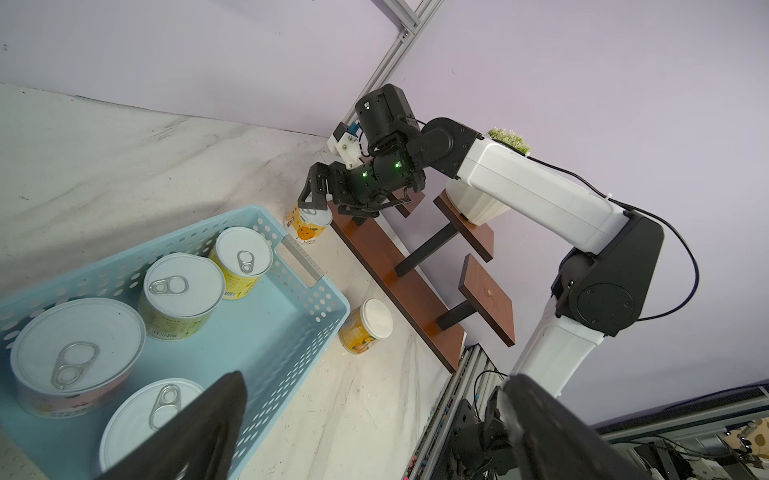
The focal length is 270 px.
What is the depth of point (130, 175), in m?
0.39
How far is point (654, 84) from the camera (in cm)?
52.2
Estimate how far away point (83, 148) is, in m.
0.37
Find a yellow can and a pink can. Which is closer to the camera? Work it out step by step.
Yellow can: pixel (367, 327), depth: about 43.1 cm
Pink can: pixel (76, 351), depth: about 21.6 cm
Depths: 21.6 < 43.1
Closer to the camera: pink can
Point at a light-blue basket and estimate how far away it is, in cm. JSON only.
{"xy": [265, 335], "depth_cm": 38.5}
